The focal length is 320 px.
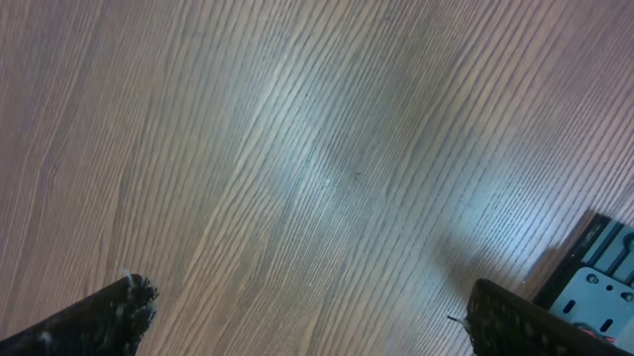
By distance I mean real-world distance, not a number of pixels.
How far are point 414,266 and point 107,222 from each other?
37.7cm

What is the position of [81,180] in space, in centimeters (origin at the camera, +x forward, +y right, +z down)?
(39.4, -28.8, 0.5)

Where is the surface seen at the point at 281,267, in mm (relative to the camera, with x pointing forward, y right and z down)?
(382, -38, 108)

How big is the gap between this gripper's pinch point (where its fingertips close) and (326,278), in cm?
29.5

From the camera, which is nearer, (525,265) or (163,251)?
(525,265)

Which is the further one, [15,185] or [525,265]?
[15,185]

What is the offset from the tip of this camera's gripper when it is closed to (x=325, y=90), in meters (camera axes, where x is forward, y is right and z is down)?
(0.247, 0.012, -0.126)

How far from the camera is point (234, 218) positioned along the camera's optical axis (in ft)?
1.241

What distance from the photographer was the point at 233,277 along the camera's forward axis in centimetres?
39.2

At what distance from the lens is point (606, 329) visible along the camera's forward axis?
1.092 feet

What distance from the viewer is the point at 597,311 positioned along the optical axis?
1.089 feet

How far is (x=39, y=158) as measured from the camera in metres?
0.397

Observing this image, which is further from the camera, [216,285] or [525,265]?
[216,285]

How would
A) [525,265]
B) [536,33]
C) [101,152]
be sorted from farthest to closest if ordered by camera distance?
[101,152], [525,265], [536,33]

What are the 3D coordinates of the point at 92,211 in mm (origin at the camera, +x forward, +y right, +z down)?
(400, -278, 44)

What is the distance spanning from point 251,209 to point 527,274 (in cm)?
31.2

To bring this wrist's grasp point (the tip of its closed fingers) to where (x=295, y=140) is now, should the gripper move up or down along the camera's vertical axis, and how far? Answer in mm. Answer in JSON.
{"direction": "up", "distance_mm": 74}

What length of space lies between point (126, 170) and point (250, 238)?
0.171m

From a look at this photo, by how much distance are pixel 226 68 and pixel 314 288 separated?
27.0cm

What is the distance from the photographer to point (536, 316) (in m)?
0.070

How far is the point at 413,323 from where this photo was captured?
374mm

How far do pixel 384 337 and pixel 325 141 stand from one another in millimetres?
243

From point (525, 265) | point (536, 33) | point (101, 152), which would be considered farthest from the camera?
point (101, 152)

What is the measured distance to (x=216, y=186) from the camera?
37.4cm

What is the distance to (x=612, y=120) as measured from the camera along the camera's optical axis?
31.4 cm

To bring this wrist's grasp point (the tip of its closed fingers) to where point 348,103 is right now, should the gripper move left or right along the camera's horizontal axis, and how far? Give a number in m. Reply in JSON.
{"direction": "right", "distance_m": 0.036}

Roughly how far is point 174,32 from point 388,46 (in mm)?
232
